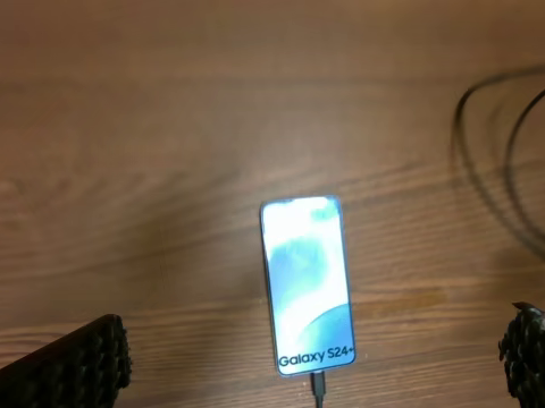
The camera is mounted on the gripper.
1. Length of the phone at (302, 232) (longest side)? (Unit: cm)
16 centimetres
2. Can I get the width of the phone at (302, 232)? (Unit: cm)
8 centimetres
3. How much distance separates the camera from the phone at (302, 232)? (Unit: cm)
34 centimetres
